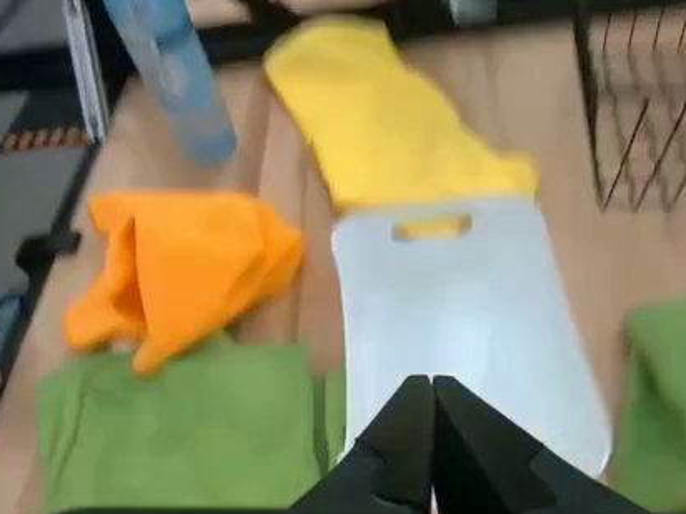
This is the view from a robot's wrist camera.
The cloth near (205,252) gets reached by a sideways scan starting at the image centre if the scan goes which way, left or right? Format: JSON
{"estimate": "left"}

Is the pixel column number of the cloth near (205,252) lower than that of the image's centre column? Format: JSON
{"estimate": "yes"}

